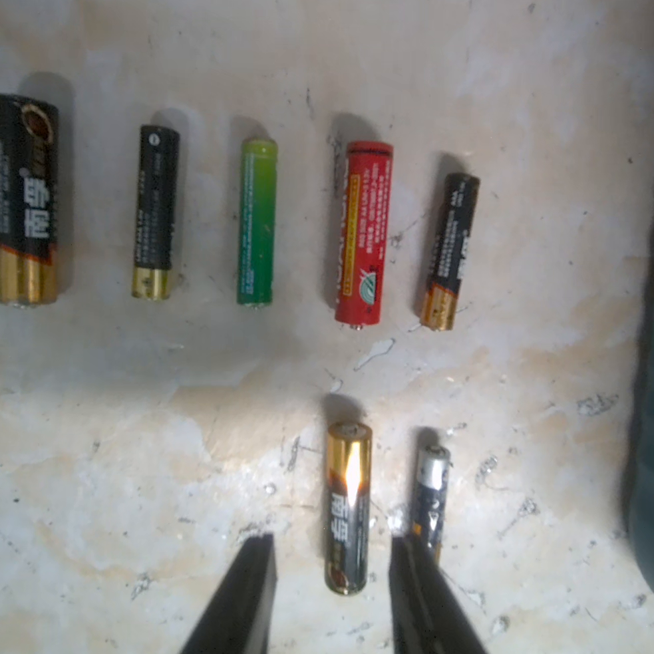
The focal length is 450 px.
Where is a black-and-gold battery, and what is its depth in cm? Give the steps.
Pixel: (347, 518)
Endpoints: (344, 595), (349, 422)
Span in the image = sqrt((349 - 344)^2 + (595 - 422)^2) = 173 px
Physical span: about 5.0 cm
Distance = focal length * physical span / span in the image = 450 * 5.0 / 173 = 13.0 cm
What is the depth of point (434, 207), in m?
0.136
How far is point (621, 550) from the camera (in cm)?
16.4
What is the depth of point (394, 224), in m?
0.136
